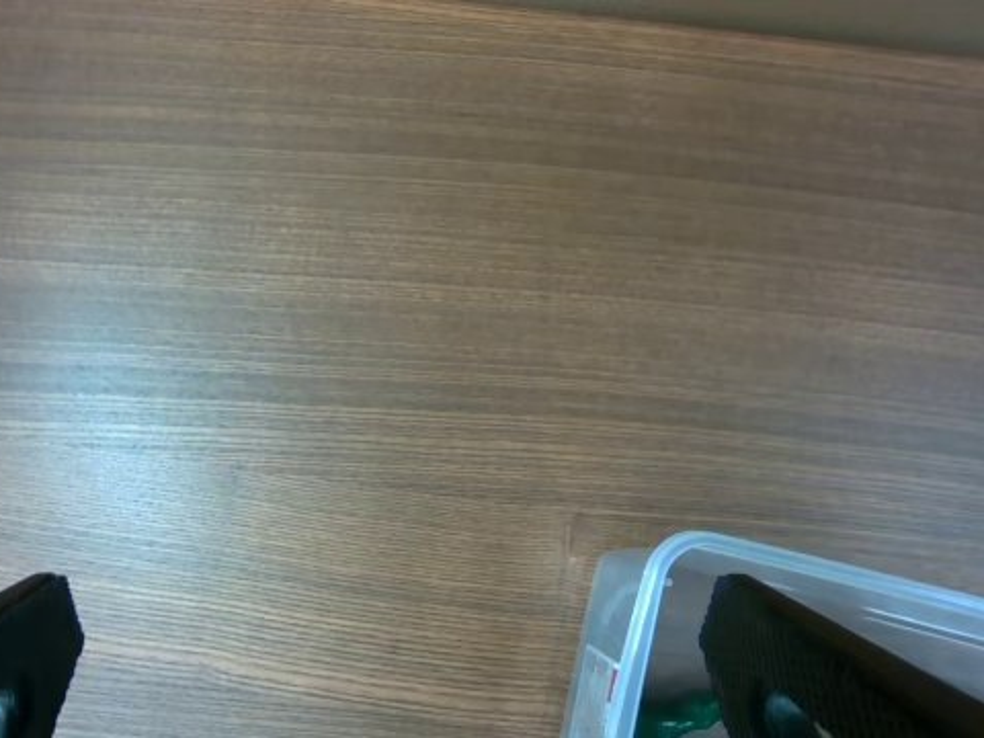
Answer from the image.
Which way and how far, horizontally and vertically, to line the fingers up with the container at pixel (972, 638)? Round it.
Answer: Along its own axes, the gripper should go toward the container at pixel (972, 638) by 11 in right and 7 in down.
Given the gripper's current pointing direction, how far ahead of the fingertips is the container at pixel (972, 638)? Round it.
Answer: The axial distance from the jaws to the container at pixel (972, 638) is 6 in.
